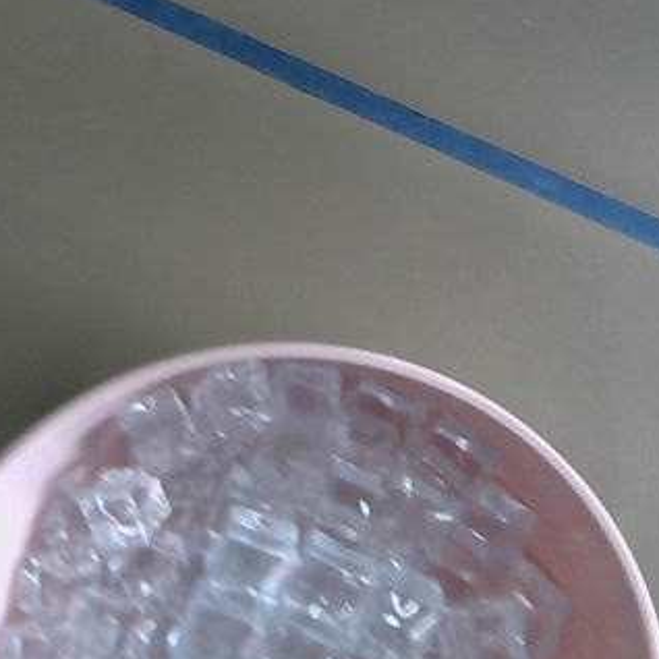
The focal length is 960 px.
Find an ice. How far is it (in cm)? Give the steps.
Pixel: (158, 427)
Opposite edges: (145, 399), (179, 472)
Size in the image = √((179 − 145)² + (472 − 399)²) = 81 px
Real size ≈ 2.5 cm
Distance from the camera = focal length × real size / size in the image = 960 × 2.5 / 81 = 29.6 cm
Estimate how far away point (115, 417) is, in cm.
29.0
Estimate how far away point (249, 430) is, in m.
0.290
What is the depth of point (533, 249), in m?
0.340
